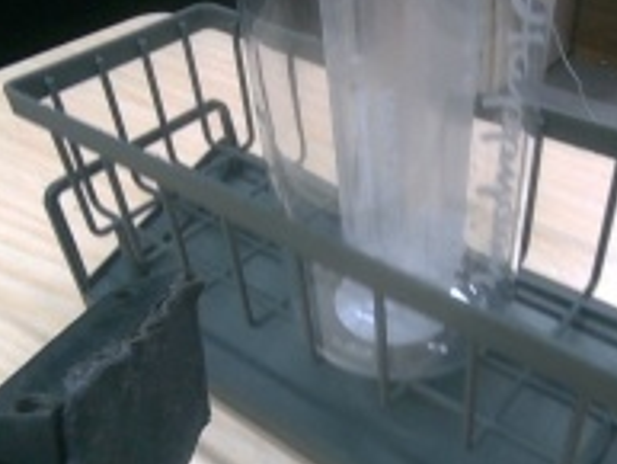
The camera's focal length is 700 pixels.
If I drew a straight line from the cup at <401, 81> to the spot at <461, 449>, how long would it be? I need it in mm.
121 mm

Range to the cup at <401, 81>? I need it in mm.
150 mm

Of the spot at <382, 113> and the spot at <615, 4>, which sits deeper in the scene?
The spot at <615, 4>

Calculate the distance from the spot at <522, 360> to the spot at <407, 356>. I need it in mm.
59 mm

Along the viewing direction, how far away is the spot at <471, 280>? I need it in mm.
176 mm

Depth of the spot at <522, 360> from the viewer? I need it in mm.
139 mm

